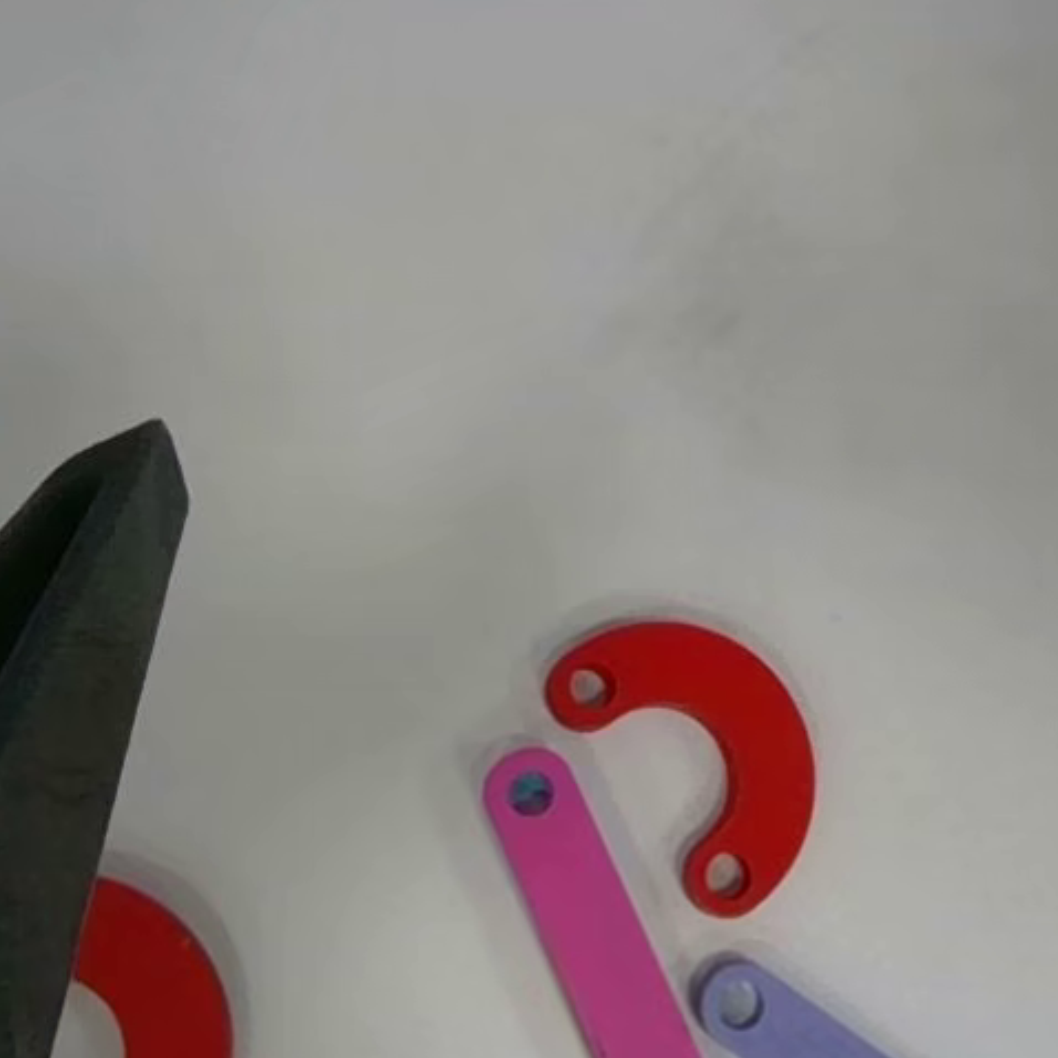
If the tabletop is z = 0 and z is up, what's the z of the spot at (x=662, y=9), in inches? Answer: It's 0.0 inches up.
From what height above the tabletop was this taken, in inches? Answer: It's 12.4 inches up.
